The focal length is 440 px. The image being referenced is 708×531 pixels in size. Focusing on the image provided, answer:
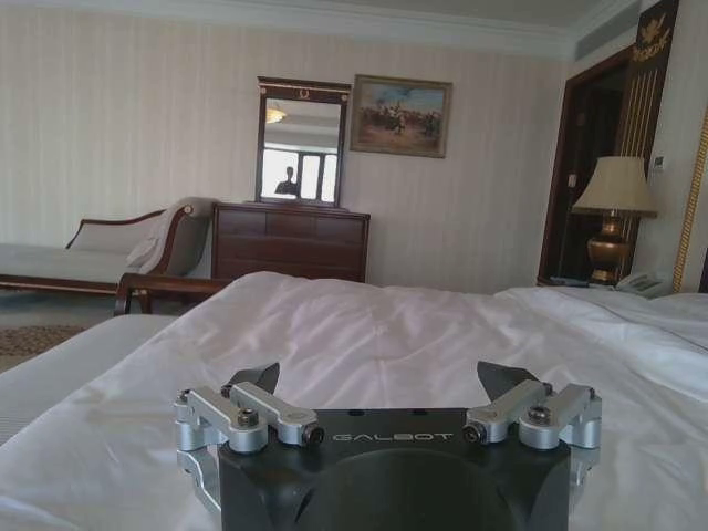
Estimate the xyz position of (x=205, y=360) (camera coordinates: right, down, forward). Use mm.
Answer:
(-270, 159, 781)

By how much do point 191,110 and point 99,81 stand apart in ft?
2.46

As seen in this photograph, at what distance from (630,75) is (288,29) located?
8.092ft

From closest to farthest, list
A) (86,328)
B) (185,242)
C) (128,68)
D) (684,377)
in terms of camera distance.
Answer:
(684,377) < (86,328) < (185,242) < (128,68)

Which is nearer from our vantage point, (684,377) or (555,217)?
(684,377)

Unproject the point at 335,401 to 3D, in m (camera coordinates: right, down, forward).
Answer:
(-0.031, 0.205, 0.690)

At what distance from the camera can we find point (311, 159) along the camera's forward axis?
356.8 centimetres

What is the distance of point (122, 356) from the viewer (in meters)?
1.27

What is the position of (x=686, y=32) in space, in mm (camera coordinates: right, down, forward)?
(1775, -1282, 2330)

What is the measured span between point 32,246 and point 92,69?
1487mm

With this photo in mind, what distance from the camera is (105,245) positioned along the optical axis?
3484mm

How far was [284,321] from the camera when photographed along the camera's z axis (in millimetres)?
1134

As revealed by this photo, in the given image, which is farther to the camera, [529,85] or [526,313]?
[529,85]

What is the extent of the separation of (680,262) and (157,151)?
3647 mm

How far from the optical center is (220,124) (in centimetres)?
351.9

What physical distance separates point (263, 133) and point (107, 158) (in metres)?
1.29

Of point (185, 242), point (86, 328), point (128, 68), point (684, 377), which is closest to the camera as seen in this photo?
point (684, 377)

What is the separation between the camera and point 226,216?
3.16 metres

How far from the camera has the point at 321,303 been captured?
1313 mm

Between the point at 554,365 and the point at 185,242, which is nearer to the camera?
the point at 554,365

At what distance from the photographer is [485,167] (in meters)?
3.67

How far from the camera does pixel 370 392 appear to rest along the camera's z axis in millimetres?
732

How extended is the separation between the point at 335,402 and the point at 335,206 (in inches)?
119.20
